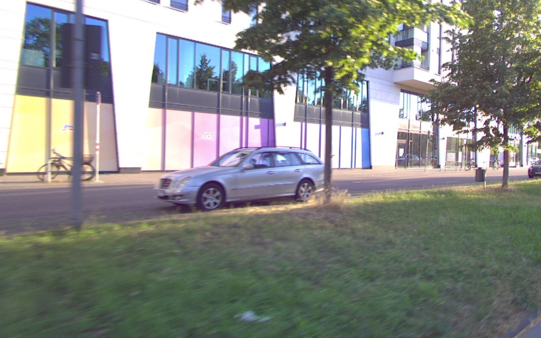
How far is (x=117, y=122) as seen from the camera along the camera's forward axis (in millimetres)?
17693

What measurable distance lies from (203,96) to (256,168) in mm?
12456

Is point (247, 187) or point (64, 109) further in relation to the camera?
point (64, 109)

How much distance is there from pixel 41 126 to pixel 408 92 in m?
27.8

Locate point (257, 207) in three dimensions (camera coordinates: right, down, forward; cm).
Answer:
(-28, 80, 813)

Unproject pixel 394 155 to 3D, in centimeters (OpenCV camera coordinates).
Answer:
(1067, -110, 3102)

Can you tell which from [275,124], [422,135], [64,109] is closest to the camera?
[64,109]

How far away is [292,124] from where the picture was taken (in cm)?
2405

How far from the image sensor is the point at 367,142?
1144 inches

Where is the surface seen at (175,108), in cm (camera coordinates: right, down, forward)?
(-497, -308, 1951)

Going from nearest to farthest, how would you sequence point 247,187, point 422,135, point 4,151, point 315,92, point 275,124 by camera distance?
point 315,92
point 247,187
point 4,151
point 275,124
point 422,135

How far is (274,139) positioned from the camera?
23.5 meters

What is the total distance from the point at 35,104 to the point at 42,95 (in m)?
0.46

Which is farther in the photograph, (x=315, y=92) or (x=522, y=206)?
(x=522, y=206)

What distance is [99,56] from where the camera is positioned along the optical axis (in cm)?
572

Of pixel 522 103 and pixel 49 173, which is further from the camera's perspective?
pixel 49 173

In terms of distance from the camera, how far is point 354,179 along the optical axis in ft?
60.2

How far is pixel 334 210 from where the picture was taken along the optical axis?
297 inches

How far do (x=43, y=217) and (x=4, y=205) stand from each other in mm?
2175

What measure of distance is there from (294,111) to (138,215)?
1756 centimetres

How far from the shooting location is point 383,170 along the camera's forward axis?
2670 cm

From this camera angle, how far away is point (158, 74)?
41.9m

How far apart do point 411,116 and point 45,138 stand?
27814 millimetres
